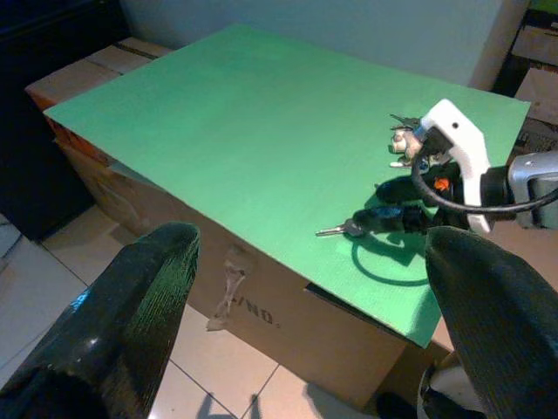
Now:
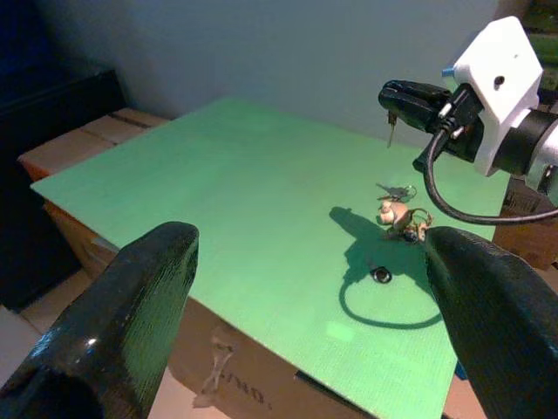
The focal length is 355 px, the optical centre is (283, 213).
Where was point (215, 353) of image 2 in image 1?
[228, 276]
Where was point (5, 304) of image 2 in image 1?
[26, 235]
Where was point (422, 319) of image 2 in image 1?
hidden
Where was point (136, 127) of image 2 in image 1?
[142, 57]
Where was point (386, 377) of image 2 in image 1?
[391, 290]
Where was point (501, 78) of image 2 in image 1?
moved
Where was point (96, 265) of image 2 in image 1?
[110, 199]
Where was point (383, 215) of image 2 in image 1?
[395, 143]
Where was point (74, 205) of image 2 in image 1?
[87, 131]
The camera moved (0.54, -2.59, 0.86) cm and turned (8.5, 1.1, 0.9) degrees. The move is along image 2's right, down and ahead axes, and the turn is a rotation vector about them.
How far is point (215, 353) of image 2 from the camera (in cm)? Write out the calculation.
In image 1: (228, 276)
Lens distortion: small
Without the rotation = (228, 276) rotated by (-8.5, -1.1, -0.9) degrees = (220, 333)
Shift in y = 333 - 353 = -20 px
Pixels from centre = 333 - 213 = 120 px
Depth = (focal length * move down - pixels from centre * move ahead) / shift = (355 * (-2.59) - 120 * 0.86) / (-20) = (-919.45 - 103.2) / (-20) = -1022.65 / (-20) = 51.1 cm
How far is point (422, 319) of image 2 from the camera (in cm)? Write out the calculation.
In image 1: hidden, so can't triangulate
Depth ~ 36.0 cm
